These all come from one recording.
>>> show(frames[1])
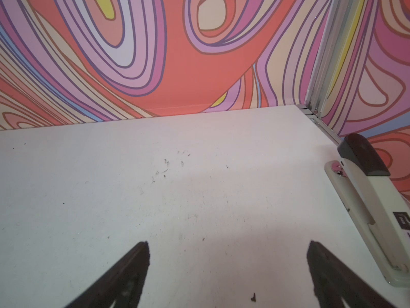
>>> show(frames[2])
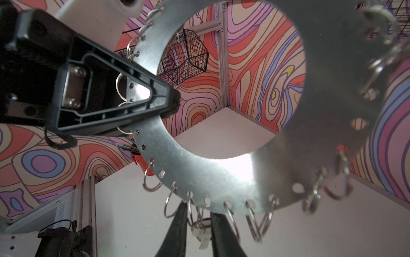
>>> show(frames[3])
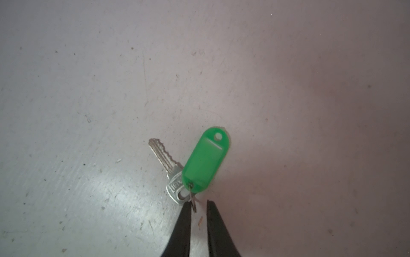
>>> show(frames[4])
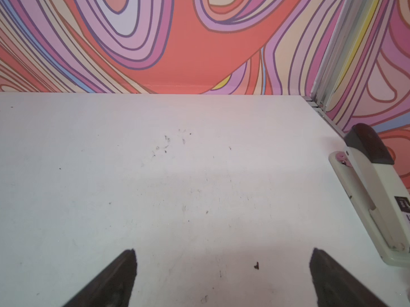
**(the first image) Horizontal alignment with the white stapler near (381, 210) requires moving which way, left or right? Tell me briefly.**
Right, that's it.

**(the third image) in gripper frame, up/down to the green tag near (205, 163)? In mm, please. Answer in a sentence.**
Moving 19 millimetres up aligns it.

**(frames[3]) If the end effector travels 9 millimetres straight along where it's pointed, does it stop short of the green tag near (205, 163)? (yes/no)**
yes

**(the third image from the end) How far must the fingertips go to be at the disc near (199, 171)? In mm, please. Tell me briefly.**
Approximately 28 millimetres.

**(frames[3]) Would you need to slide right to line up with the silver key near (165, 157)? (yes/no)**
no

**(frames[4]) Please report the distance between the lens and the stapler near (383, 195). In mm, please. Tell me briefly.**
Somewhere near 195 millimetres.

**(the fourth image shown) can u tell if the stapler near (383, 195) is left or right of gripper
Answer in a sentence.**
It's right for the stapler near (383, 195).

